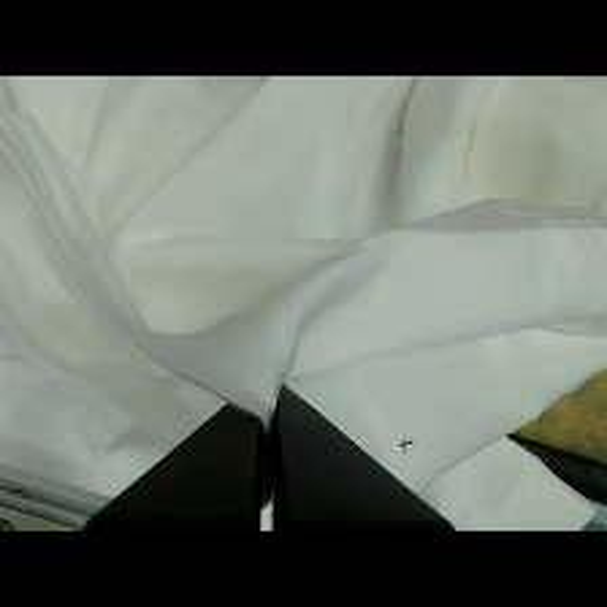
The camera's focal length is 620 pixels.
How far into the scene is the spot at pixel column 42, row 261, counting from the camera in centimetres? 39.1cm
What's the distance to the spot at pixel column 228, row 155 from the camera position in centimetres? 35.9cm
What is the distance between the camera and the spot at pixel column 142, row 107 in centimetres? 35.2cm
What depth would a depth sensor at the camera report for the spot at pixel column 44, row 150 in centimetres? 35.9cm
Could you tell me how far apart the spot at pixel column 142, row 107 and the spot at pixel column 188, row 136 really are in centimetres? 3.0cm
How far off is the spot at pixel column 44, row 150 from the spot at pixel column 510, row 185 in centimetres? 26.6cm
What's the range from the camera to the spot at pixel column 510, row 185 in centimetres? 35.0cm
